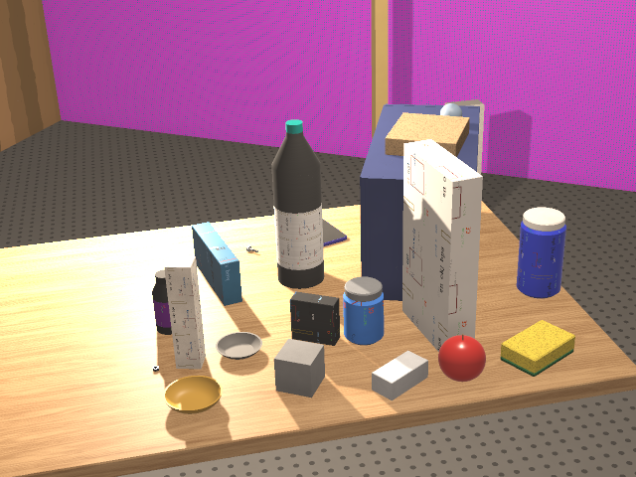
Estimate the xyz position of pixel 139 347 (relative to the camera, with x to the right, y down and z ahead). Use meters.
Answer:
(-0.302, 0.184, 1.601)

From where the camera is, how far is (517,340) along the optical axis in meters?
1.524

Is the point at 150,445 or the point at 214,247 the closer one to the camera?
the point at 150,445

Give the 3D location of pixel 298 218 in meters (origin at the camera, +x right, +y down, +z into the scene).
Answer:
(-0.035, -0.037, 1.698)

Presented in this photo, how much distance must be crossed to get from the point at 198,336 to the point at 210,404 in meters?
0.138

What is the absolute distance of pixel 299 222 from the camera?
5.582 ft

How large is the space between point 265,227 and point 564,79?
2.375 meters

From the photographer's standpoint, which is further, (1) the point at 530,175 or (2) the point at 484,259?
(1) the point at 530,175

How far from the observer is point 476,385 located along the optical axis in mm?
1474

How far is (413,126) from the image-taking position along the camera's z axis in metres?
1.744

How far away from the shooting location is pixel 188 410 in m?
1.403

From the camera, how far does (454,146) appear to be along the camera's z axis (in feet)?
5.453

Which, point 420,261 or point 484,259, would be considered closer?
point 420,261

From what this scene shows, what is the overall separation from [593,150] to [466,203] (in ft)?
9.299

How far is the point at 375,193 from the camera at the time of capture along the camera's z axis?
162.5cm

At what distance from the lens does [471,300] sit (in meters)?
1.498

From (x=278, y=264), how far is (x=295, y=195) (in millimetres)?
160

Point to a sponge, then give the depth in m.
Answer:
(538, 348), 1.502 m
